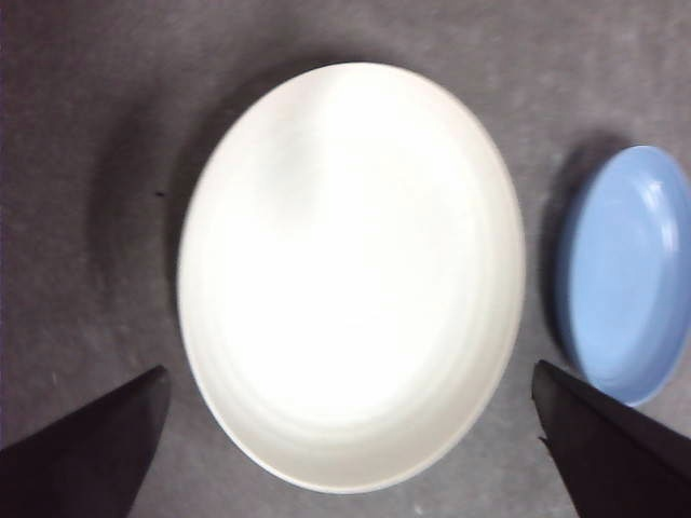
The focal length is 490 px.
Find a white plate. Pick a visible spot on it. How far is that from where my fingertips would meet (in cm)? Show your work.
Where the fingertips would meet: pixel (357, 377), depth ≈ 12.3 cm
White plate: pixel (351, 271), depth ≈ 25.7 cm
Forward = object depth - fingertip depth = 25.7 - 12.3 = 13.4 cm
Right of the fingertips ≈ -0.2 cm
Down from the fingertips ≈ -2.3 cm
Straight-line distance = sqrt(forward^2 + right^2 + down^2) = sqrt(13.4^2 + (-0.2)^2 + (-2.3)^2) = 13.6 cm
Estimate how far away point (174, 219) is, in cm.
20.8
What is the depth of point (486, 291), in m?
0.311
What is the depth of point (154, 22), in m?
0.200
